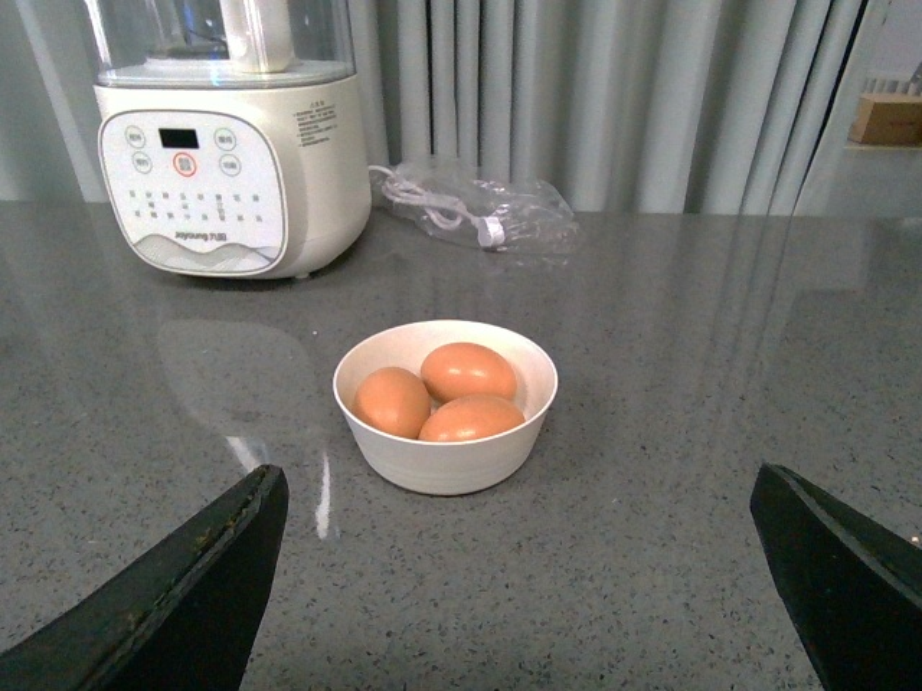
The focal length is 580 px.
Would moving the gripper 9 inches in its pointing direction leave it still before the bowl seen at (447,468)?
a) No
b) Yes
a
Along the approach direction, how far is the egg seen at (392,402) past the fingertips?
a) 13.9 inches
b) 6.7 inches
b
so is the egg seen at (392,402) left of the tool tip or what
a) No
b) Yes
b
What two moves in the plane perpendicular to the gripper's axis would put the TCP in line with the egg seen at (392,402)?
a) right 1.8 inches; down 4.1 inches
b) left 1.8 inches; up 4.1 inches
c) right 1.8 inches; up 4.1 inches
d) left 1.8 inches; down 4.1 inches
d
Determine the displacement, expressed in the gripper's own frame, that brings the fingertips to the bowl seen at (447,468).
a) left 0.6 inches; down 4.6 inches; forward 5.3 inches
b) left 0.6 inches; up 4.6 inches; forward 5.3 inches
a
